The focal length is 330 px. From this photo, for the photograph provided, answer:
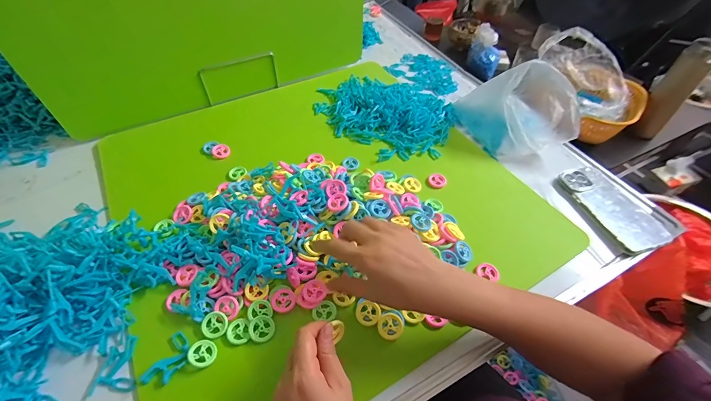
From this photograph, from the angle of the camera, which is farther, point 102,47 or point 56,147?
point 102,47

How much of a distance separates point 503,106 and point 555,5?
4.170 ft

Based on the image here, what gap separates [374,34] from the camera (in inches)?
33.21

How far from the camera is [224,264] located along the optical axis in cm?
42.1

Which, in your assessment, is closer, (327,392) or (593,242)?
(327,392)

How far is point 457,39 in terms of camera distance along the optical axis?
100.0 centimetres

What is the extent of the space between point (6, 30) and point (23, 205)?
296mm

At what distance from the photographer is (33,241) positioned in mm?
449

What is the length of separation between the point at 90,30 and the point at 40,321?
0.529 m

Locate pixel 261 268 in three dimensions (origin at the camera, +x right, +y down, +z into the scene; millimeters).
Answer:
(-114, 82, 399)

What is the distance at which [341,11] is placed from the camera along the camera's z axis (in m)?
0.674

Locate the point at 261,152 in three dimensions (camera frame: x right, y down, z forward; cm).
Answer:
(-17.1, -8.8, 60.3)

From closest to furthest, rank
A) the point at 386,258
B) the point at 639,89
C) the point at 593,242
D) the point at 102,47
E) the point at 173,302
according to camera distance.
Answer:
the point at 386,258
the point at 173,302
the point at 593,242
the point at 102,47
the point at 639,89

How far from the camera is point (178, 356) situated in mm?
369

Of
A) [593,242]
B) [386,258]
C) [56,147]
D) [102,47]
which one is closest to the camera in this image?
[386,258]

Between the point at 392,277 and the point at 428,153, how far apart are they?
0.321 m

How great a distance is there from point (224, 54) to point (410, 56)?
429 mm

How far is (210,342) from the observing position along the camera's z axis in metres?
0.378

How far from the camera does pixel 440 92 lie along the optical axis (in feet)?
2.314

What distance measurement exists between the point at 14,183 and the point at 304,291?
0.500 m

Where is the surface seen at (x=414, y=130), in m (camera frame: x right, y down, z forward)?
(0.109, -0.128, 0.605)

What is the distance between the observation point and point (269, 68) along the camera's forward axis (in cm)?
65.6

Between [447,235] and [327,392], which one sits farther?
[447,235]
